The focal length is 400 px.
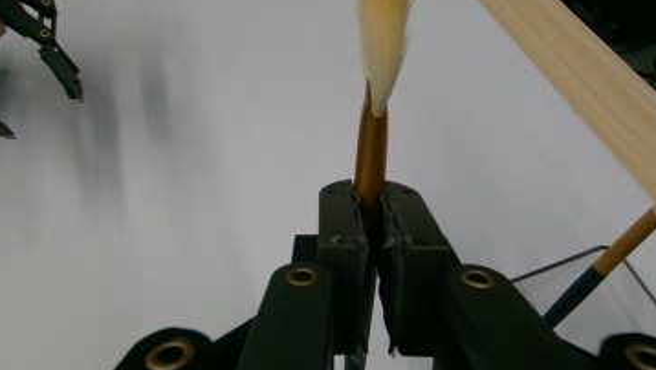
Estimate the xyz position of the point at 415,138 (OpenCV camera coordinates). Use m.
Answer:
(0.072, -0.039, 0.331)

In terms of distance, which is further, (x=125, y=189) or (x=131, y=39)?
(x=131, y=39)

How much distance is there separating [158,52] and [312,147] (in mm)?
203

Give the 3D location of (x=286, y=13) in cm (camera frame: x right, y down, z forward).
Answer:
(-4.3, -18.0, 41.6)

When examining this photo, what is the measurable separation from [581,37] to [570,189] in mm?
207

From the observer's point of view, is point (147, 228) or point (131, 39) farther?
point (131, 39)

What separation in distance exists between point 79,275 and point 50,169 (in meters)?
0.111

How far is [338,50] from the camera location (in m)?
0.386

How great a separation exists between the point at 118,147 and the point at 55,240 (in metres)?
0.091

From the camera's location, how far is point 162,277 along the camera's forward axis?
0.288 m

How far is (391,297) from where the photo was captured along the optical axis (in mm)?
84

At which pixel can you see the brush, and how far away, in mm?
(376, 101), 94 mm

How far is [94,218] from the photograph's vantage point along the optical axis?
1.036 ft

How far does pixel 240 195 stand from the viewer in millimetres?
316

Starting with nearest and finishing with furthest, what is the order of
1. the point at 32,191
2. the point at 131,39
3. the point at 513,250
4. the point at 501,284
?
the point at 501,284 → the point at 513,250 → the point at 32,191 → the point at 131,39

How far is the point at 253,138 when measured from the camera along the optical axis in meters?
0.342

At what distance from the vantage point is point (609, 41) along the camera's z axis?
4.202ft

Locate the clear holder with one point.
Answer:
(616, 282)

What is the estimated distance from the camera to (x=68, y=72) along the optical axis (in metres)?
0.284
